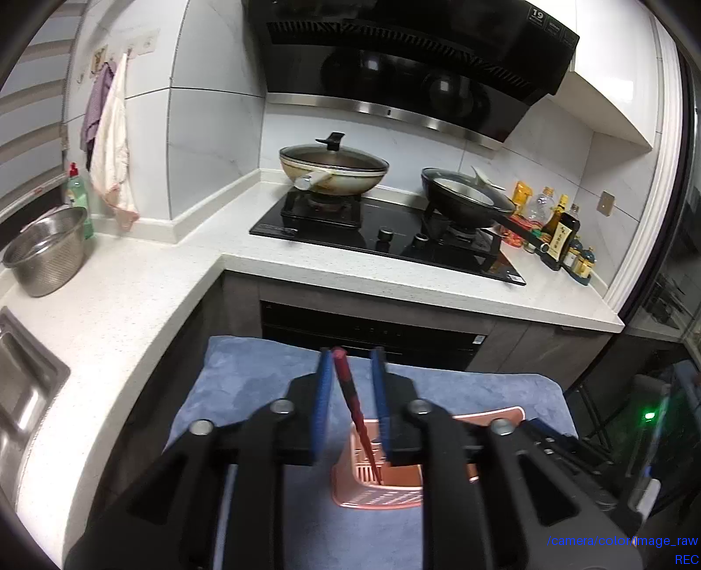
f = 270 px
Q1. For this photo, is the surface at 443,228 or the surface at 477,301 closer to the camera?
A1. The surface at 477,301

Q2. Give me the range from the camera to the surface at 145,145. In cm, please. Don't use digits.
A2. Thirty-nine centimetres

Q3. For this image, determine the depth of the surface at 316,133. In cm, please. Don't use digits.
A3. Ninety-one centimetres

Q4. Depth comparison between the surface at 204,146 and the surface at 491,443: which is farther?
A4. The surface at 204,146

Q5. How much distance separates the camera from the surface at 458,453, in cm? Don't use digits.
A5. Six centimetres

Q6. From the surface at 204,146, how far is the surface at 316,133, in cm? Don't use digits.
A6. Forty-eight centimetres

